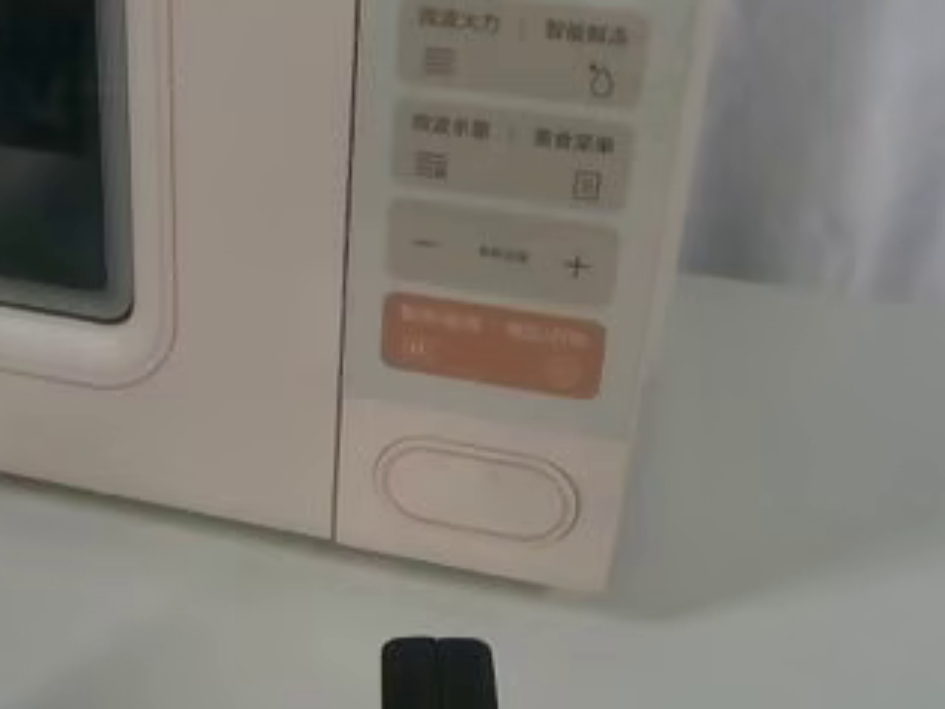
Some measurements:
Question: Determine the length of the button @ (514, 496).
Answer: Around 5.7 centimeters long.

